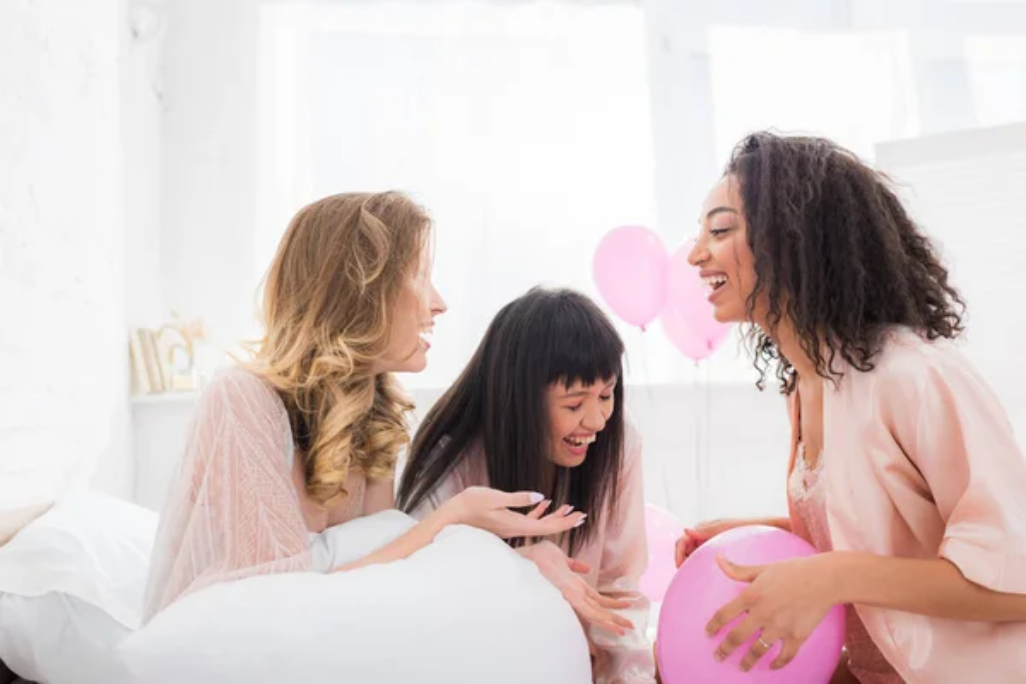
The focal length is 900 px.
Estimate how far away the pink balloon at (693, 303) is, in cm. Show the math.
Edge pixels: (670, 255), (716, 350)
Real size ≈ 32.0 cm
Apparent size = √((716 − 670)² + (350 − 255)²) = 106 px
Distance = focal length × real size ÷ apparent size = 900 × 32.0 ÷ 106 = 271.7 cm
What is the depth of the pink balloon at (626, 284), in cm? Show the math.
Edge pixels: (641, 225), (641, 330)
Real size ≈ 32.3 cm
Apparent size = 330 − 225 = 105 px
Distance = focal length × real size ÷ apparent size = 900 × 32.3 ÷ 105 = 276.9 cm
